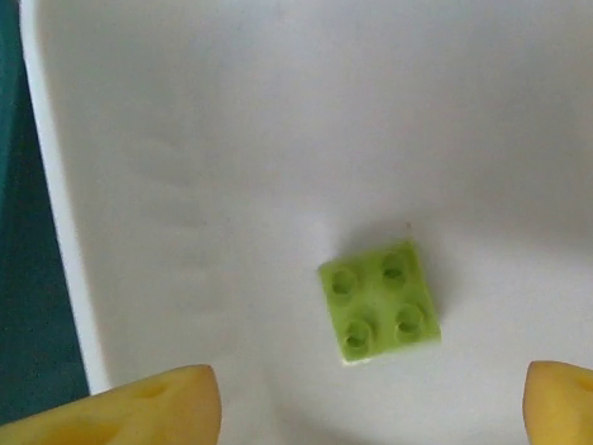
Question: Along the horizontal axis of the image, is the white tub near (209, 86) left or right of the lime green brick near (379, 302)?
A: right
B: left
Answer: B

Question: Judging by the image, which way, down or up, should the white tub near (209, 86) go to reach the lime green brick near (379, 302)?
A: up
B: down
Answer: B

